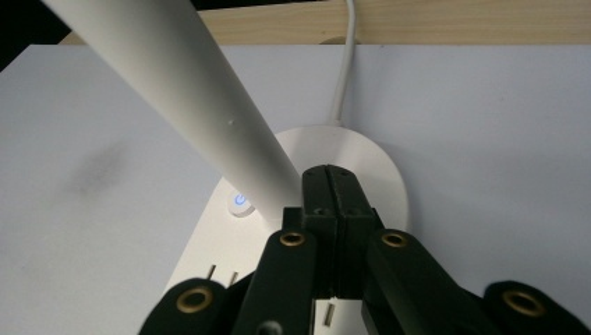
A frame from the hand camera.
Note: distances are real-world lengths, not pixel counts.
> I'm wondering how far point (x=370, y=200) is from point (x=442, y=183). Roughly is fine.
Roughly 5 cm.
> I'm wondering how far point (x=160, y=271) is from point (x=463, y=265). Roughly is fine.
Roughly 16 cm.
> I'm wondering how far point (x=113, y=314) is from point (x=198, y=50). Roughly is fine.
Roughly 18 cm.
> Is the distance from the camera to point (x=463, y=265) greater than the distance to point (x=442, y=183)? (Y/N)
N.
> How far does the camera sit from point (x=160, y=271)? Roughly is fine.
Roughly 18 cm from the viewpoint.
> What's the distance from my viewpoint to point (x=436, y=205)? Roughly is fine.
I'd say 14 cm.
